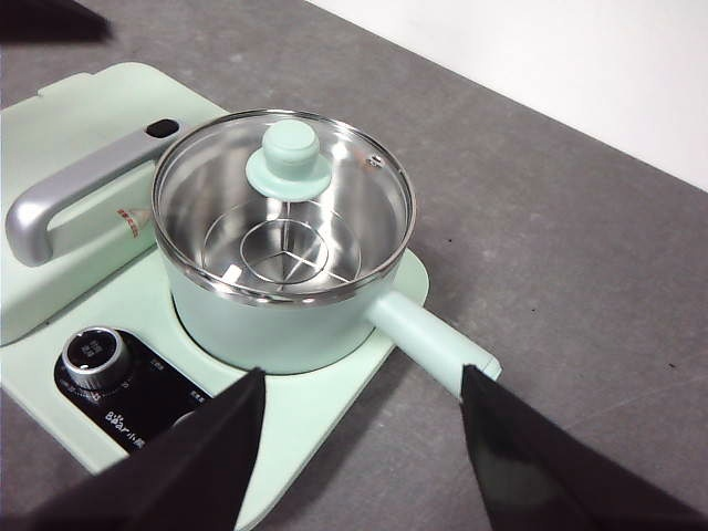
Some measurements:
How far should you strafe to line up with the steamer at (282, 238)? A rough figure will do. The left/right gap between the gripper fingers and the steamer at (282, 238) measures 5 cm left.
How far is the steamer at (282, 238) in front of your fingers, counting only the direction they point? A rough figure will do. Projected onto the approach axis, the distance from the fingertips to the steamer at (282, 238) comes to 21 cm.
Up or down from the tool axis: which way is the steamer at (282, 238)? In the gripper's frame, pointing straight at the steamer at (282, 238) requires the gripper to move down.
